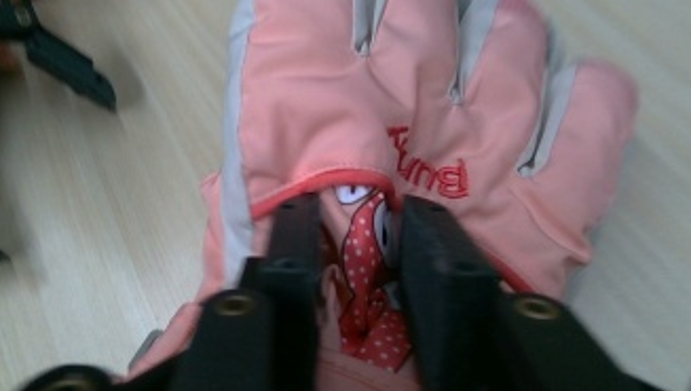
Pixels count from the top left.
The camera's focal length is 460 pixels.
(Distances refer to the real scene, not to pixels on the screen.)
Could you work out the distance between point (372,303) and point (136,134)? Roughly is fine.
16 centimetres.
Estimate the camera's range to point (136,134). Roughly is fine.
21 centimetres.
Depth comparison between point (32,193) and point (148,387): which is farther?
Point (32,193).
